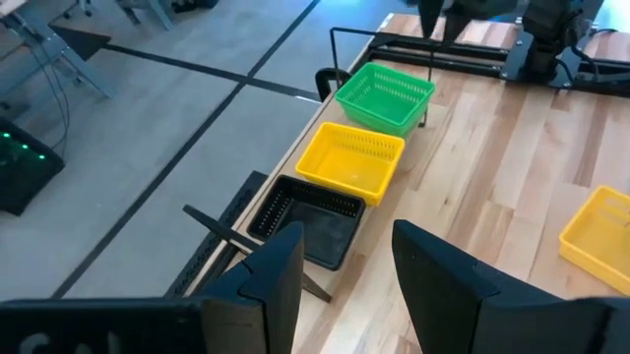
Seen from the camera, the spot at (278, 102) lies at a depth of 85.4 in.
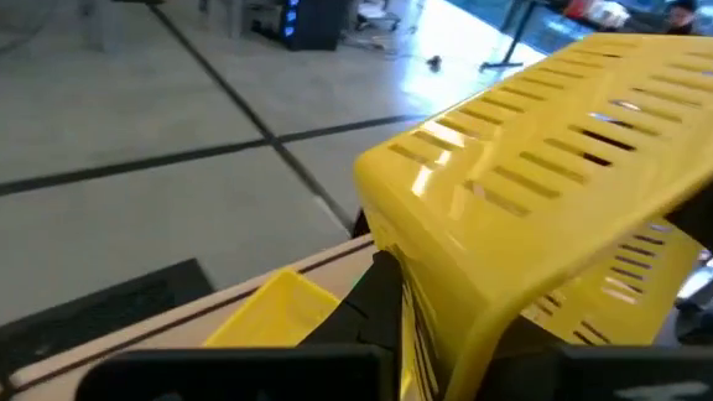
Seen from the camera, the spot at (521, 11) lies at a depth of 156.8 in.
